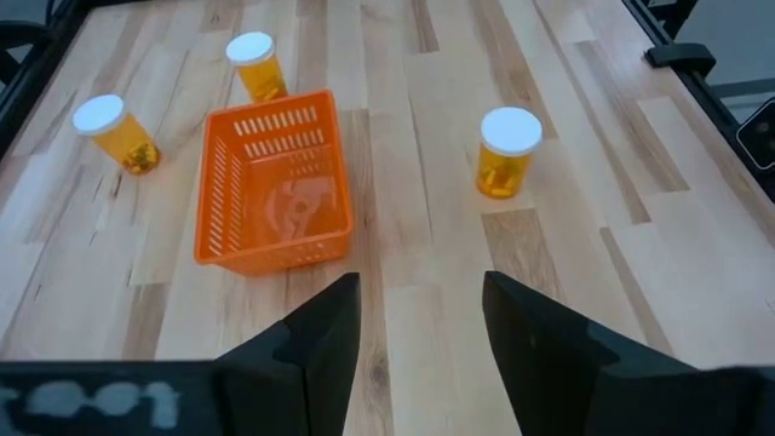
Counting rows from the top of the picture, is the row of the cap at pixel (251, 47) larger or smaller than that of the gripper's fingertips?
smaller

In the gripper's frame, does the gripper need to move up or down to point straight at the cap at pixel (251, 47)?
up

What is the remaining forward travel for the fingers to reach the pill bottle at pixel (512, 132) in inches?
7.8

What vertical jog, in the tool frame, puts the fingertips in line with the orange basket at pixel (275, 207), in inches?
down 2.1

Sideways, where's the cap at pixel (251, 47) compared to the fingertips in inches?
left 5.7

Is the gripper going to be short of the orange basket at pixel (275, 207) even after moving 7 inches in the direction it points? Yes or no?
yes

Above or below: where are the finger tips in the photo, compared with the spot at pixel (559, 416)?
above

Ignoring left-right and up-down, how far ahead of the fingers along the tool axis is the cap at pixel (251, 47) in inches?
12.3

